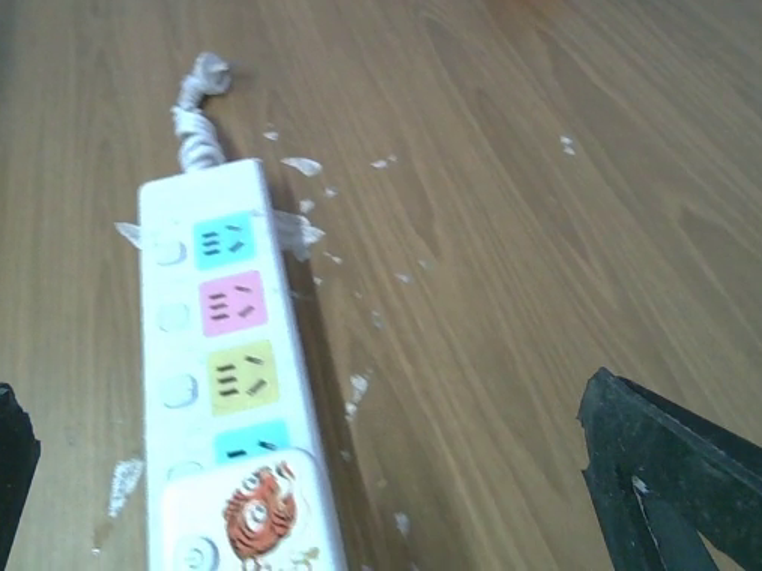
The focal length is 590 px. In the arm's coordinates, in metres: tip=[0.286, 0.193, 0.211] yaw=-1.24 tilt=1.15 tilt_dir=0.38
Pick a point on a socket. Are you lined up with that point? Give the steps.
Socket: at (244, 379)
Spot straight below the gripper: (345, 546)
Offset right in the picture ≈ -0.048 m
Offset up in the picture ≈ 0.082 m
Picture right, in the arm's axes = (cos(yaw), sin(yaw)) = (cos(-1.24), sin(-1.24)) = (0.325, -0.946)
Picture up, in the arm's axes = (-sin(yaw), cos(yaw)) = (0.946, 0.325)
Move = offset right × picture right + offset up × picture up = -0.048 × (0.325, -0.946) + 0.082 × (0.946, 0.325) = (0.062, 0.072) m
Target = tip + move = (0.286, 0.193) + (0.062, 0.072) = (0.348, 0.265) m
Distance to move = √(0.062² + 0.072²) = 0.095 m
Lined up (within 0.02 m)? 0.095 ≥ 0.02, so no
